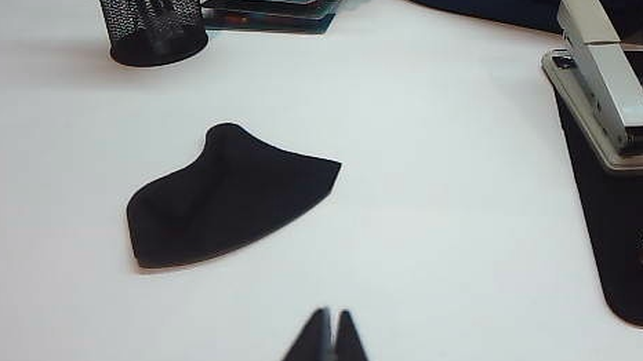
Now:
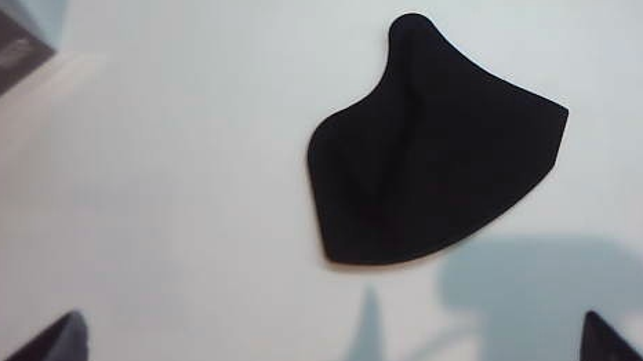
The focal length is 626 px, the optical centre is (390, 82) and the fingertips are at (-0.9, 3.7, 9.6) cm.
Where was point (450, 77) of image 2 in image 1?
[254, 152]
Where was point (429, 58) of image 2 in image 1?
[237, 144]
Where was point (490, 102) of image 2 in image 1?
[284, 163]
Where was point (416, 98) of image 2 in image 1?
[226, 163]
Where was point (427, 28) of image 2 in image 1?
[236, 129]
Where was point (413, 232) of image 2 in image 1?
[211, 237]
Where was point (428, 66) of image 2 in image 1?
[236, 147]
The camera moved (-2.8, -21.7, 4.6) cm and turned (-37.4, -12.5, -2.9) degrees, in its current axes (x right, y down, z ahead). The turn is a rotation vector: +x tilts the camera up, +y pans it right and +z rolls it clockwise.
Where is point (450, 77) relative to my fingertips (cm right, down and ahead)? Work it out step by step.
Same point in image 1: (254, 152)
Lens distortion: small
With the camera's turn undone = (254, 152) rotated by (37.4, 12.5, 2.9) degrees = (395, -297)
Disparity in y = -297 - 77 = -374 px
Pixels from centre = -297 - 82 = -379 px
Depth = (focal length * move down - pixels from centre * move ahead) / disparity = (626 * (-21.7) - (-379) * 4.6) / (-374) = (-13584.2 - (-1743.4)) / (-374) = -11840.8 / (-374) = 31.7 cm
Right of the camera = (x - centre x) * depth / focal length = (450 - 390) * 31.7 / 626 = 3.0 cm
Down from the camera = (y - centre y) * depth / focal length = (77 - 82) * 31.7 / 626 = -0.3 cm
Offset = (right, down, depth) - fingertips = (3.0, -0.3, 31.7) - (-0.9, 3.7, 9.6) = (3.9, -4.0, 22.1) cm
Would closing now pinch that exact spot? no
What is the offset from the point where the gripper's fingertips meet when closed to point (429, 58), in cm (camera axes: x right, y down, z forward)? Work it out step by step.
Same point in image 1: (237, 144)
Lens distortion: small
With the camera's turn undone = (237, 144) rotated by (37.4, 12.5, 2.9) degrees = (376, -308)
Disparity in y = -308 - 58 = -366 px
Pixels from centre = -308 - 82 = -390 px
Depth = (focal length * move down - pixels from centre * move ahead) / disparity = (626 * (-21.7) - (-390) * 4.6) / (-366) = (-13584.2 - (-1794)) / (-366) = -11790.2 / (-366) = 32.2 cm
Right of the camera = (x - centre x) * depth / focal length = (429 - 390) * 32.2 / 626 = 2.0 cm
Down from the camera = (y - centre y) * depth / focal length = (58 - 82) * 32.2 / 626 = -1.2 cm
Offset = (right, down, depth) - fingertips = (2.0, -1.2, 32.2) - (-0.9, 3.7, 9.6) = (2.9, -4.9, 22.6) cm
Would closing now pinch that exact spot? no
